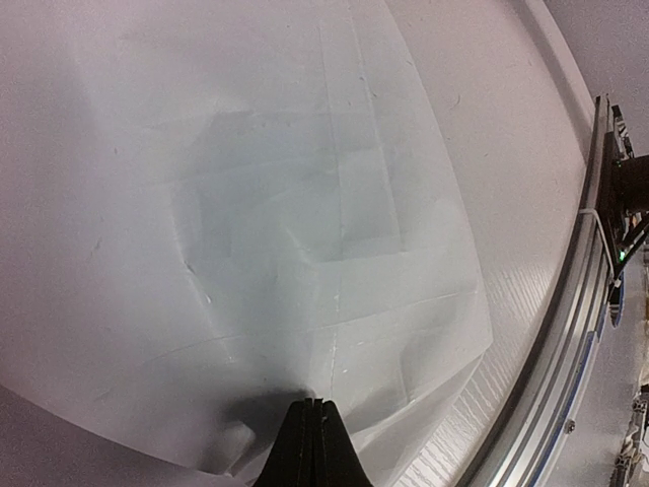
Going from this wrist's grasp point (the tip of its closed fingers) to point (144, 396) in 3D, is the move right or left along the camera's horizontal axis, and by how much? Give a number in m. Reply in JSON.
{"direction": "left", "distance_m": 0.046}

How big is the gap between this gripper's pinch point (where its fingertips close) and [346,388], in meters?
0.018

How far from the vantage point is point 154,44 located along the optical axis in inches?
3.42

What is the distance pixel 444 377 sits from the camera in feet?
0.440

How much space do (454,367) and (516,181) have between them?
11.8 centimetres

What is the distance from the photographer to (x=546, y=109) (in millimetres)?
231

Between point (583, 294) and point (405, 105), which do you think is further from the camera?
point (583, 294)

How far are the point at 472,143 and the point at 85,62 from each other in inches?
6.69

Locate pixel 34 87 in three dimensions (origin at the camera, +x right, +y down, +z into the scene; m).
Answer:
(-0.079, -0.042, 0.068)

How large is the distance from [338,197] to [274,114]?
1.36 inches

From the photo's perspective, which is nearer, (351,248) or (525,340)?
(351,248)

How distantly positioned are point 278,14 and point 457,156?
102 millimetres

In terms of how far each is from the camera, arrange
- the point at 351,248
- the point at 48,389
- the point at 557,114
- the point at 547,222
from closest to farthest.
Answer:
the point at 48,389, the point at 351,248, the point at 547,222, the point at 557,114

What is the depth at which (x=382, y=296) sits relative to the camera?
119mm

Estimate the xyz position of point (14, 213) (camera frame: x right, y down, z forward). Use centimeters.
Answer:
(-7.7, -0.6, 6.5)

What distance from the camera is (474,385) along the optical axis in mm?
147

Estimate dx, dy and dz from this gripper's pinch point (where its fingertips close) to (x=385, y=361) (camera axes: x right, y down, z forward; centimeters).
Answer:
(2.5, -0.7, 2.4)

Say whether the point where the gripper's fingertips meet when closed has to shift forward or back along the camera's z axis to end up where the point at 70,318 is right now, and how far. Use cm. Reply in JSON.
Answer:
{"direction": "back", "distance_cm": 2.4}

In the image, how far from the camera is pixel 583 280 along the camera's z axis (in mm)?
214

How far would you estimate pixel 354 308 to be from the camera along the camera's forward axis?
0.113 m

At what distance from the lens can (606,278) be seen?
0.822 feet

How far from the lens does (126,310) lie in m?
0.078

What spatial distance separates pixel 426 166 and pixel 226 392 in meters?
0.114

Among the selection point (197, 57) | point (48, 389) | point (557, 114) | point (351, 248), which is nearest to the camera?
point (48, 389)

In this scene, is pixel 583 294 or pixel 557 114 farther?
pixel 557 114

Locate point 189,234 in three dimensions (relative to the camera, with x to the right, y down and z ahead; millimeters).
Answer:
(-34, -1, 89)
